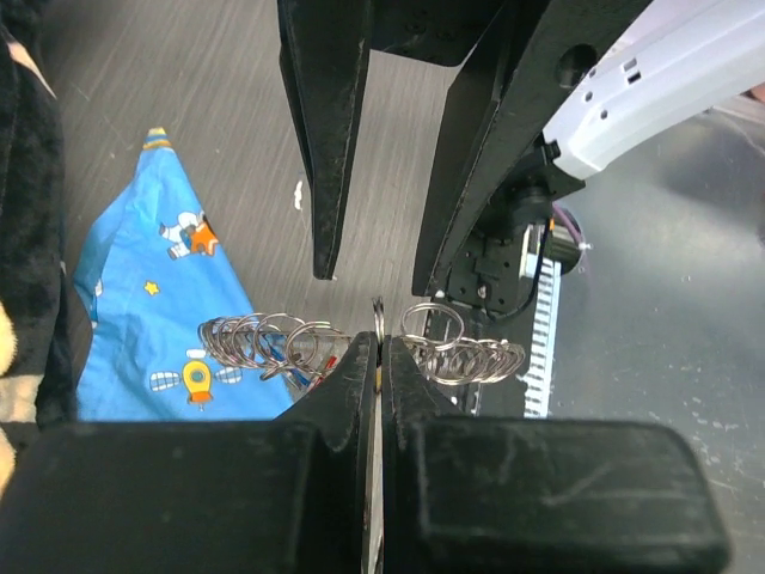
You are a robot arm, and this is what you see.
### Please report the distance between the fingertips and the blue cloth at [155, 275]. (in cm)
31 cm

